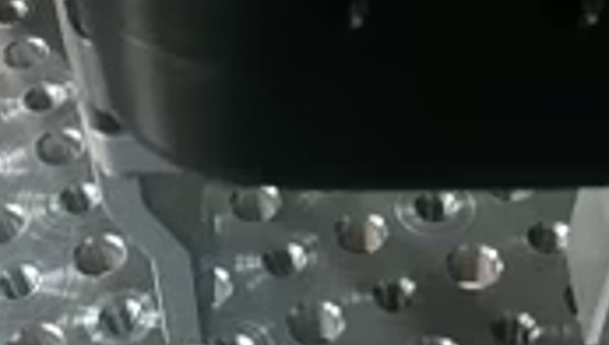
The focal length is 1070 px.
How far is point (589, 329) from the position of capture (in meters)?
0.158

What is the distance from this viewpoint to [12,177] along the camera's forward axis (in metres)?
0.197

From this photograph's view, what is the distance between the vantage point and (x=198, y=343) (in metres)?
0.163

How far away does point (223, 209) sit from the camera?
0.617 feet

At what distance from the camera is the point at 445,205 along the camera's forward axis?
18.5 cm
